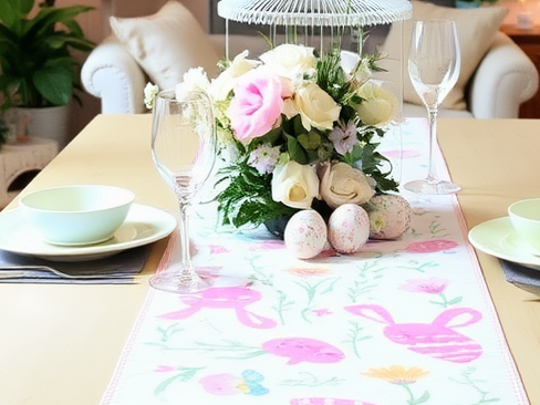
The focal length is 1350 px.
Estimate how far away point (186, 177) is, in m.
1.787
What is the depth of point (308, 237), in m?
1.967
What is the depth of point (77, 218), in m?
1.964
